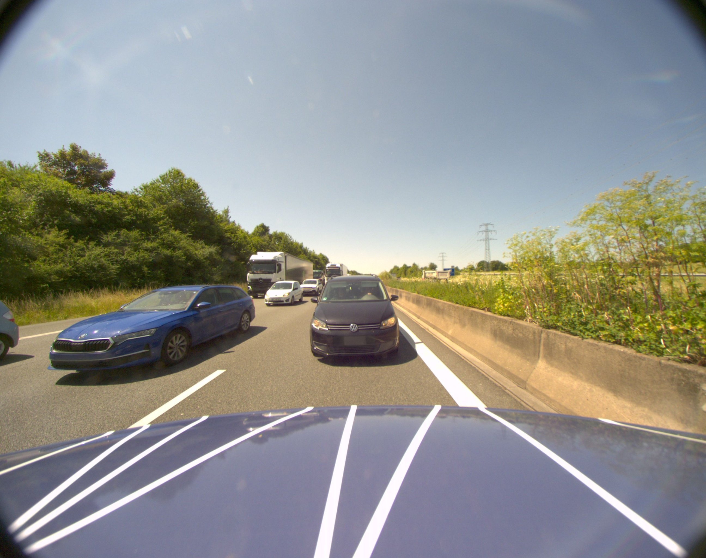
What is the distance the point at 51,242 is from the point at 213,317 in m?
18.1

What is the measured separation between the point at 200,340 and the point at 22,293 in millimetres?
15686

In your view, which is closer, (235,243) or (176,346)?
(176,346)

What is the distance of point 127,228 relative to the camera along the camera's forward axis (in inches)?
860

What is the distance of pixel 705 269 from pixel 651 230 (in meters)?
0.66

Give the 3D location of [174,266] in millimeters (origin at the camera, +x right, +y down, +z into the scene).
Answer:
(-16387, -1385, 22547)

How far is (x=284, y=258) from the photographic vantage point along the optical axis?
2226 centimetres

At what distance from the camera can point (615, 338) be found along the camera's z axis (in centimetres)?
259

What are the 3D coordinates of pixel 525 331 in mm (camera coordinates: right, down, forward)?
(2668, 777, 3868)

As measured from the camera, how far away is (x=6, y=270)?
11727 millimetres

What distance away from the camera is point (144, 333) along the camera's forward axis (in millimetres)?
4211

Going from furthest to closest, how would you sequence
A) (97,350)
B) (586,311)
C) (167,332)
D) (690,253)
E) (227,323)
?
(227,323)
(167,332)
(97,350)
(586,311)
(690,253)

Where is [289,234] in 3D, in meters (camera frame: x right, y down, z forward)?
(-19.81, -14.25, 75.49)

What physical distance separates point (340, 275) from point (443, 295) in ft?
99.5

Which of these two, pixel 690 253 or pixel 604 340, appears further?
pixel 604 340

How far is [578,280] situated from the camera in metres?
3.16

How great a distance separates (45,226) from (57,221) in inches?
25.4

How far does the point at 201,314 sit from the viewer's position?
5250 mm

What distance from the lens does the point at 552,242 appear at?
3.54 meters

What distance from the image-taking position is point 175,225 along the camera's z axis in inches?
1132

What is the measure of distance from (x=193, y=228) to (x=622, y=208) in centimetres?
3576

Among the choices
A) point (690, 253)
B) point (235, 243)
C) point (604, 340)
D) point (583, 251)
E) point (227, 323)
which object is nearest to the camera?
point (690, 253)
